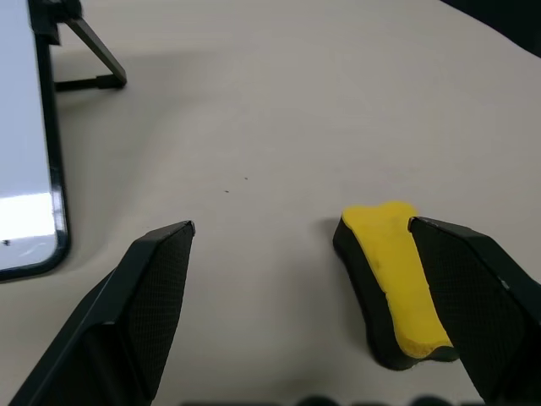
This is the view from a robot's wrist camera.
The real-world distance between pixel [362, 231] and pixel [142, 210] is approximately 4.3 inches.
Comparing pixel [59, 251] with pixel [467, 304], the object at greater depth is pixel [59, 251].
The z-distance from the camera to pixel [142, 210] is 6.8 inches.
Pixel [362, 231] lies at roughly 5.5 inches from the camera.
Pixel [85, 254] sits 6.2 inches from the camera.
